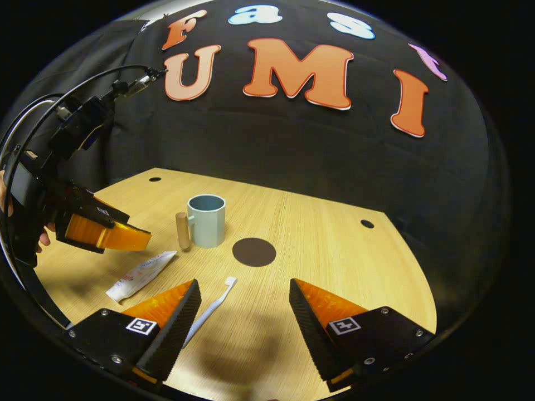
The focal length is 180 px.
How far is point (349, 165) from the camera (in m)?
0.54
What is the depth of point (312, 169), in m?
0.61
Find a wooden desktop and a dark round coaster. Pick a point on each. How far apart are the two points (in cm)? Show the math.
Wooden desktop: at (331, 262), depth ≈ 33.4 cm
Dark round coaster: at (253, 251), depth ≈ 35.7 cm
Difference in the image plane ≈ 17.1 cm
Depth difference = 35.7 - 33.4 = 2.3 cm
Distance = sqrt(difference in the image plane^2 + depth difference^2) = sqrt(17.1^2 + 2.3^2) = 17.3 cm
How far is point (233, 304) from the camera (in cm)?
23.6
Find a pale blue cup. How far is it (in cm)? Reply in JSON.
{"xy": [207, 220], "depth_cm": 32.0}
